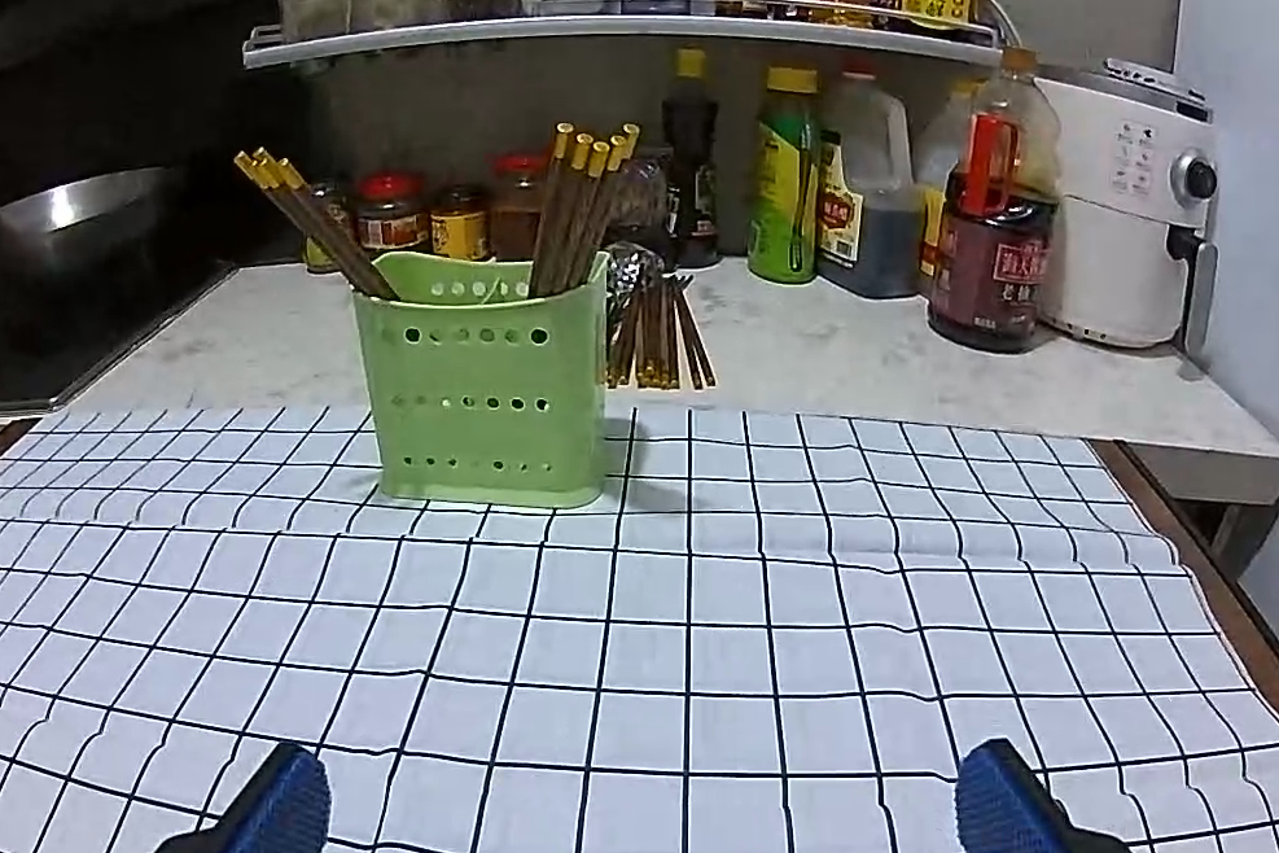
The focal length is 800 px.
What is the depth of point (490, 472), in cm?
47.0
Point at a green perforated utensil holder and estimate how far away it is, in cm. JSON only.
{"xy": [487, 379], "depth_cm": 43.4}
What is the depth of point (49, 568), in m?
0.409
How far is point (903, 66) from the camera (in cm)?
74.2
